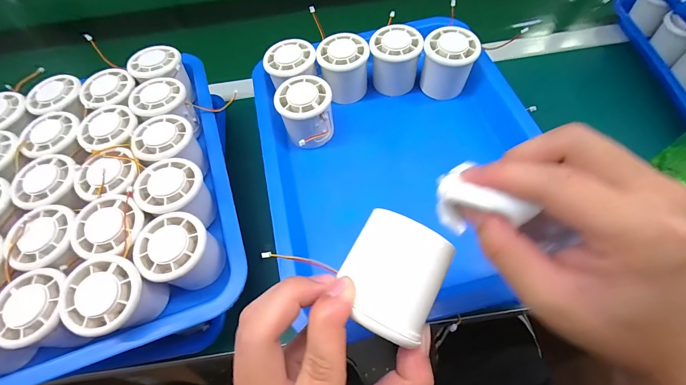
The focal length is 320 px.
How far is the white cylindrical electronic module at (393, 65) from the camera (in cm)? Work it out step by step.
Opposite edges: (396, 24), (396, 96)
Real span ≈ 8.2 cm
Span in pixels = 96 - 24 = 72 px
Depth = focal length * real span / span in pixels = 320 * 8.2 / 72 = 36.4 cm
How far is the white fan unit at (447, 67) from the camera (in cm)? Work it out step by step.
Opposite edges: (450, 25), (450, 99)
Real span ≈ 8.1 cm
Span in pixels = 99 - 25 = 74 px
Depth = focal length * real span / span in pixels = 320 * 8.1 / 74 = 35.0 cm
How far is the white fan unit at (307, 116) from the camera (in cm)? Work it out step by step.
Opposite edges: (304, 75), (305, 148)
Real span ≈ 7.7 cm
Span in pixels = sqrt((305 - 304)^2 + (148 - 75)^2) = 73 px
Depth = focal length * real span / span in pixels = 320 * 7.7 / 73 = 33.8 cm
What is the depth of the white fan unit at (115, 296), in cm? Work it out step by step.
Opposite edges: (62, 296), (169, 296)
Real span ≈ 8.6 cm
Span in pixels = 169 - 62 = 107 px
Depth = focal length * real span / span in pixels = 320 * 8.6 / 107 = 25.7 cm
